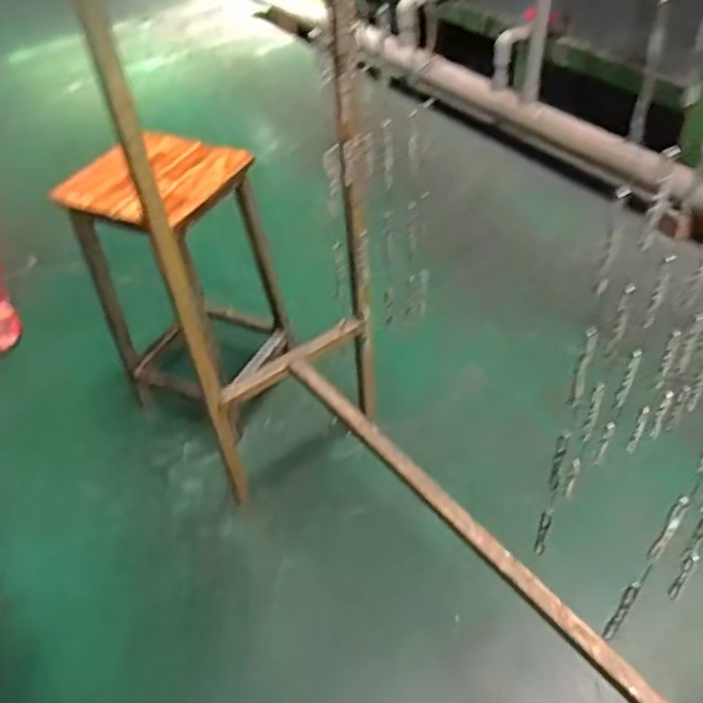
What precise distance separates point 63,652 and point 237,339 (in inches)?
38.70

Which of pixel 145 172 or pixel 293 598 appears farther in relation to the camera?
pixel 293 598

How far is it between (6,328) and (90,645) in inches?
43.25

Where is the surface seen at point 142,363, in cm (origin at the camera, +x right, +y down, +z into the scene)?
(-50.8, 3.2, 170.3)

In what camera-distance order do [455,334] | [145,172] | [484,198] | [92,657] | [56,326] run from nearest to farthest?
[145,172], [92,657], [455,334], [56,326], [484,198]

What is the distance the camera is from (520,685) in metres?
1.234

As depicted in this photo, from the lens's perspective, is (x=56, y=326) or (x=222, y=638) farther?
(x=56, y=326)

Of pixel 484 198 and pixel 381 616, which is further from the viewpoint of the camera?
pixel 484 198

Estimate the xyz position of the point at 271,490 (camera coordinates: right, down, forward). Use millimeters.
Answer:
(-188, 331, 1628)

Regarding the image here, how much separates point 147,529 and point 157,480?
0.889 ft

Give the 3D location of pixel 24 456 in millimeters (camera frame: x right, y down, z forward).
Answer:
(-786, 255, 1686)

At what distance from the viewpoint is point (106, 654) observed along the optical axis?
4.177 feet

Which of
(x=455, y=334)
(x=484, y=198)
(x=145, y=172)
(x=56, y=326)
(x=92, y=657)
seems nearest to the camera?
(x=145, y=172)

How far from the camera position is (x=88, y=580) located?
131.4 cm

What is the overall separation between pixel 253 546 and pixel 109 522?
11.54 inches

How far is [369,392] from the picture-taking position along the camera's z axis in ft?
5.269

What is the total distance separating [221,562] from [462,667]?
1.734 feet

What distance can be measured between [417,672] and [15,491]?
1.004m

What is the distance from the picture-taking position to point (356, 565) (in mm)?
1371

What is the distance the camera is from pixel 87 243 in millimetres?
1440

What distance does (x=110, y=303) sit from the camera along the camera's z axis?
1588 millimetres

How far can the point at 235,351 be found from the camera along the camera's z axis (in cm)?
202.0

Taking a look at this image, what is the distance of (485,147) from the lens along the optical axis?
2332 millimetres
